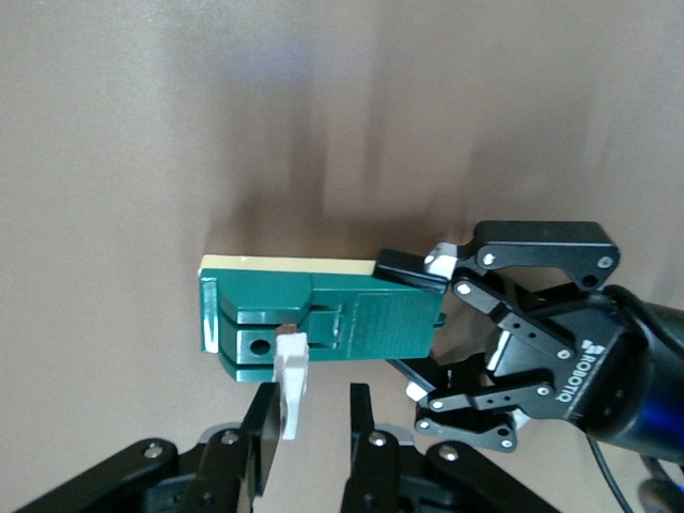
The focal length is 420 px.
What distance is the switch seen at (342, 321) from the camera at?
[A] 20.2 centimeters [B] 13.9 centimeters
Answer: [A]
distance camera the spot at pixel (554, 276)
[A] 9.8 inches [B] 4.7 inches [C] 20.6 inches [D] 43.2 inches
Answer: [A]
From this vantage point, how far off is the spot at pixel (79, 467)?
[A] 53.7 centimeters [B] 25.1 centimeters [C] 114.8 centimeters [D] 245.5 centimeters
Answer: [B]
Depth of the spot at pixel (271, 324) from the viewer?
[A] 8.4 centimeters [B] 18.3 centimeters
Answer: [B]
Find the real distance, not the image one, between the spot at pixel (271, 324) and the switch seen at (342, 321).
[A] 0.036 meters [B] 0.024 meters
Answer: [A]
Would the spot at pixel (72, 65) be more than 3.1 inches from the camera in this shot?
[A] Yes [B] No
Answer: [A]
